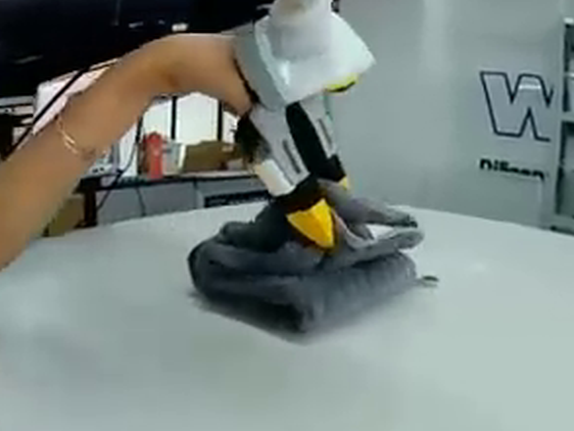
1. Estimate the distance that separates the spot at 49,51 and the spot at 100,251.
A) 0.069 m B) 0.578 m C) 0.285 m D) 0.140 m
B)
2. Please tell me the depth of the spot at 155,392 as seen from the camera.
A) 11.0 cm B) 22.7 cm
B)
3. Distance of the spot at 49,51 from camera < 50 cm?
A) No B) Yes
A)
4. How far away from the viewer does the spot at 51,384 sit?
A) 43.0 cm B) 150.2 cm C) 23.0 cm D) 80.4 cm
C)
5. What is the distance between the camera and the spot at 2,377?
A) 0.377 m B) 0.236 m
B)
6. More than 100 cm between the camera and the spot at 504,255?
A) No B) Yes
A)
